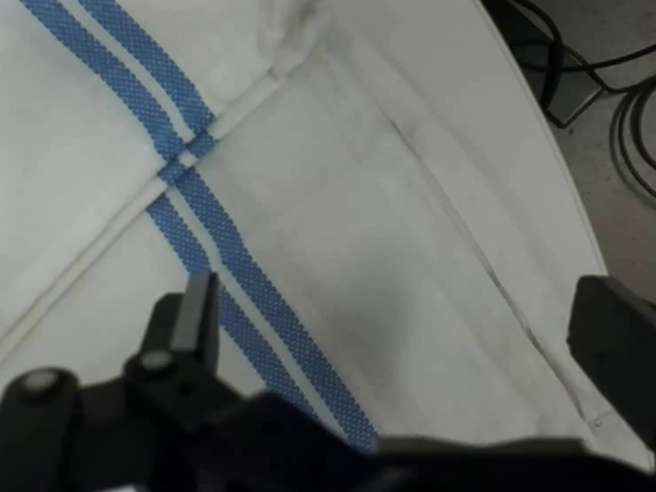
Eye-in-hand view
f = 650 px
In this picture, how far from the camera is the spot at pixel (94,230)?
[A] 36 cm
[B] 24 cm
[C] 16 cm

[B] 24 cm

What is the depth value of the spot at pixel (145,483)?
[A] 11 cm
[B] 8 cm
[C] 16 cm
[D] 6 cm

[A] 11 cm

Tell me how far it is between the spot at pixel (565,401) and the spot at pixel (115,93).
[A] 74 cm
[B] 38 cm
[C] 20 cm
[D] 10 cm

[C] 20 cm

Depth-wise, which is further back, the spot at pixel (608,234) or the spot at pixel (589,295)?
[A] the spot at pixel (589,295)
[B] the spot at pixel (608,234)

[B] the spot at pixel (608,234)

camera to the spot at pixel (115,93) distance pls
[A] 13 cm
[B] 24 cm
[C] 44 cm
[D] 82 cm

[B] 24 cm

Does the gap between the lens and the spot at pixel (145,25) exceed 15 cm?
[A] No
[B] Yes

[B] Yes

Distance from the spot at pixel (608,234) to the spot at pixel (145,483)?
[A] 55 cm
[B] 98 cm

[B] 98 cm

Length of the straight line joining the spot at pixel (589,295) and the spot at pixel (145,25)?
[A] 30 cm
[B] 18 cm
[C] 10 cm

[B] 18 cm

